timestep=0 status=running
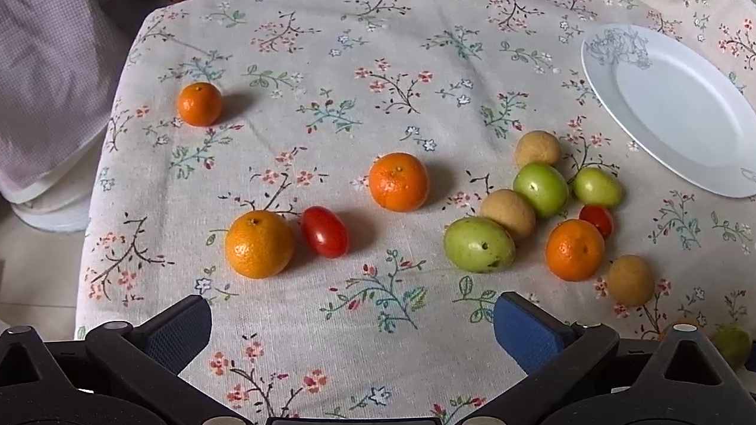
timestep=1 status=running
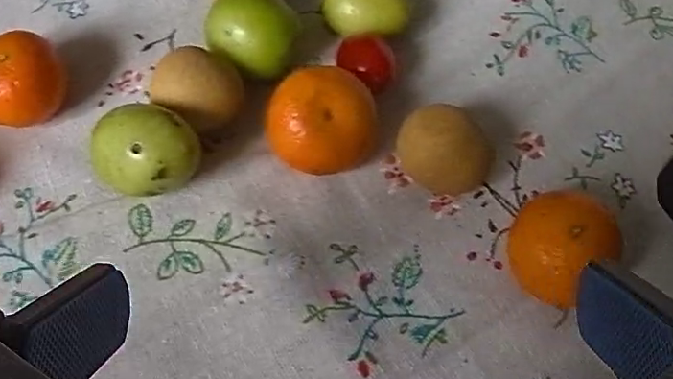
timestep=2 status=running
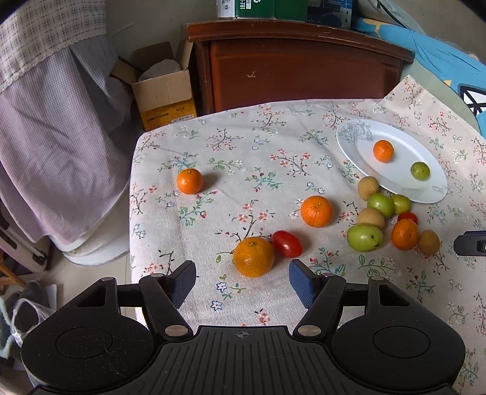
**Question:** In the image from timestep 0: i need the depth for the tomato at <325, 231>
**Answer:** 0.219m

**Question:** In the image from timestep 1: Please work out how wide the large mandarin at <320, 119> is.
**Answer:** 0.034m

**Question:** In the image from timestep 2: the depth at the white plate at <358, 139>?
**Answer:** 0.322m

